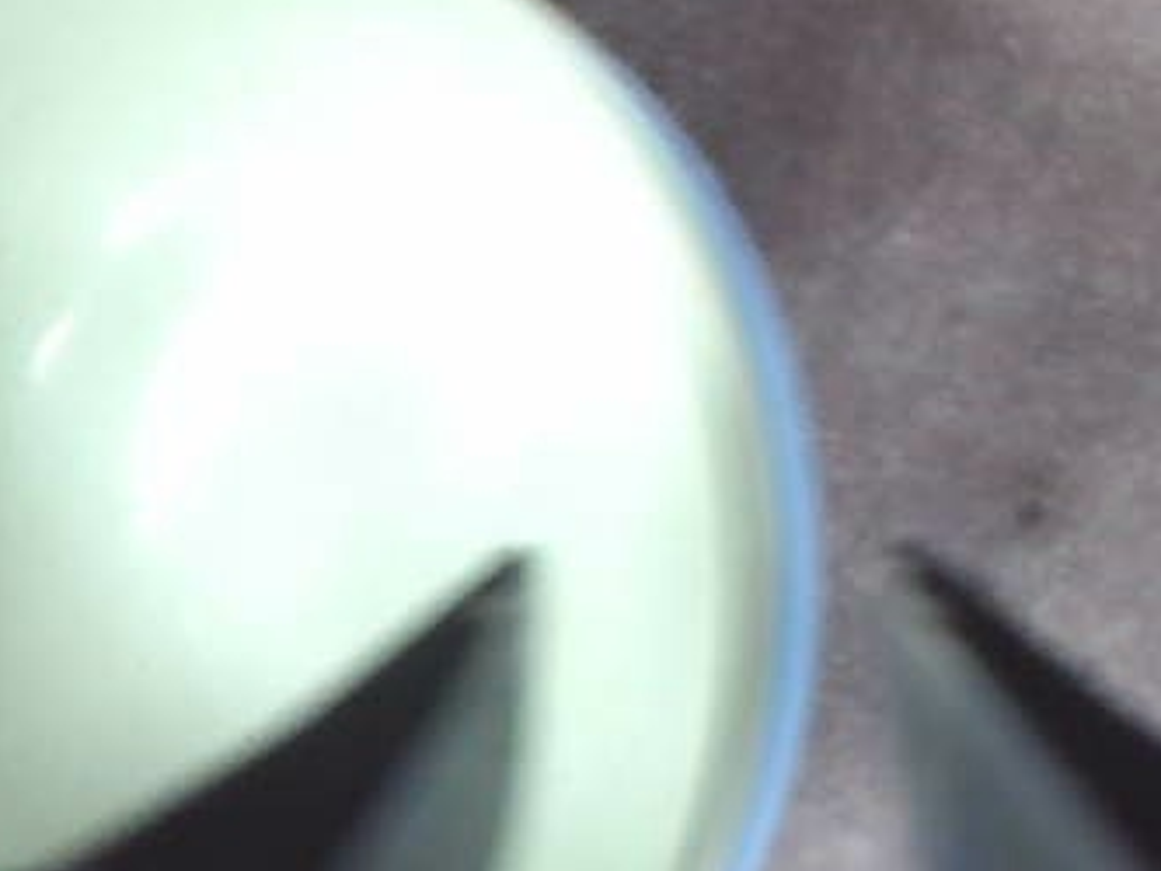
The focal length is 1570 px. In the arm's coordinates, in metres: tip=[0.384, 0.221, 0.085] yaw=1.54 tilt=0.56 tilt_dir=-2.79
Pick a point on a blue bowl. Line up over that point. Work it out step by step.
Blue bowl: at (796, 468)
Where the gripper would land: (775, 575)
Gap right in the image ~ 0.003 m
Gap up in the image ~ 0.011 m
Image right, in the arm's axes = (cos(yaw), sin(yaw)) = (cos(1.54), sin(1.54)) = (0.031, 1.000)
Image up, in the arm's axes = (-sin(yaw), cos(yaw)) = (-1.000, 0.031)
Move = gap right * image right + gap up * image up = 0.003 * (0.031, 1.000) + 0.011 * (-1.000, 0.031) = (-0.011, 0.003) m
New position = tip + move = (0.384, 0.221) + (-0.011, 0.003) = (0.373, 0.224) m
Distance to move = sqrt((-0.011)**2 + 0.003**2) = 0.011 m
Lined up before the move (within 0.02 m)? 0.011 < 0.02, so yes
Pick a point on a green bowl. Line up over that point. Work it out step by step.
Green bowl: at (162, 430)
Where the gripper would land: (775, 575)
Gap right in the image ~ -0.092 m
Gap up in the image ~ 0.017 m
Image right, in the arm's axes = (cos(yaw), sin(yaw)) = (cos(1.54), sin(1.54)) = (0.031, 1.000)
Image up, in the arm's axes = (-sin(yaw), cos(yaw)) = (-1.000, 0.031)
Move = gap right * image right + gap up * image up = -0.092 * (0.031, 1.000) + 0.017 * (-1.000, 0.031) = (-0.020, -0.091) m
New position = tip + move = (0.384, 0.221) + (-0.020, -0.091) = (0.364, 0.130) m
Distance to move = sqrt((-0.020)**2 + (-0.091)**2) = 0.093 m
Lined up before the move (within 0.02 m)? 0.093 >= 0.02, so no
